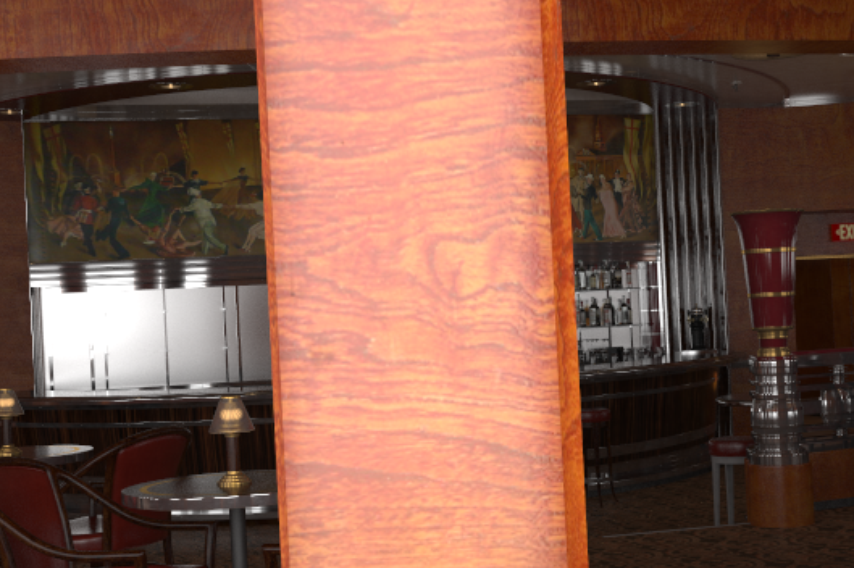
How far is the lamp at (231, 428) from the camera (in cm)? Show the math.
Opposite edges: (235, 395), (226, 494)
Actual span ≈ 28.6 cm
Apparent span = sqrt((235 - 226)^2 + (494 - 395)^2) = 99 px
Focal length ≈ 1430 px
Distance from the camera = focal length * actual span / apparent span = 1430 * 28.6 / 99 = 413.1 cm
